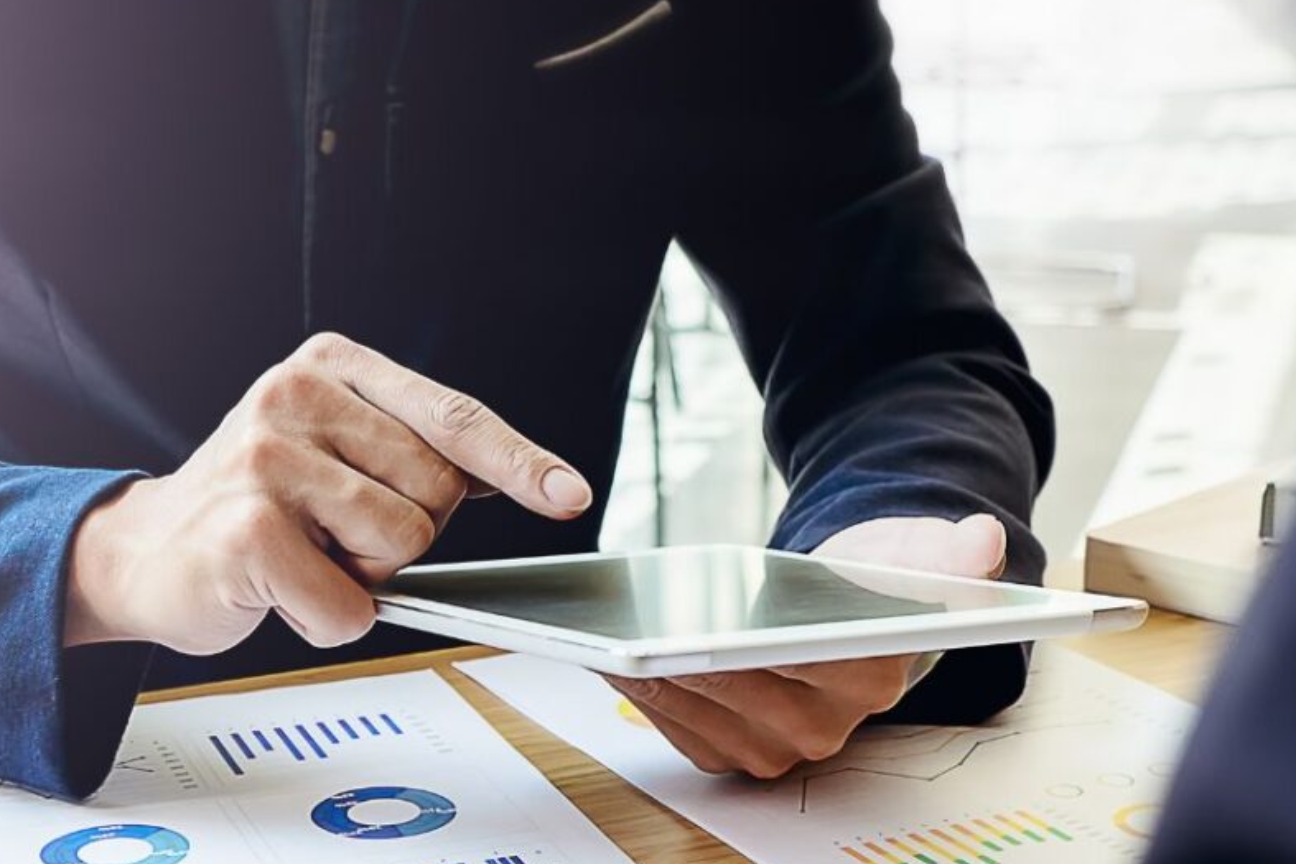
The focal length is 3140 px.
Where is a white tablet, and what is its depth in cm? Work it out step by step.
Location: (728, 613)
Endpoints: (377, 606), (1146, 613)
Span in pixels = √((1146 - 377)² + (613 - 606)²) = 769 px
Real span ≈ 23.0 cm
Depth = focal length × real span / span in pixels = 3140 × 23.0 / 769 = 93.9 cm
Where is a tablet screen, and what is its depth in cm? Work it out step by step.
Location: (692, 596)
Endpoints: (397, 585), (1041, 596)
Span in pixels = √((1041 - 397)² + (596 - 585)²) = 644 px
Real span ≈ 19.9 cm
Depth = focal length × real span / span in pixels = 3140 × 19.9 / 644 = 97.0 cm
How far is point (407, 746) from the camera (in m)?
1.06
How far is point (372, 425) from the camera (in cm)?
99.8
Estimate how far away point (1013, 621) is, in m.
0.91
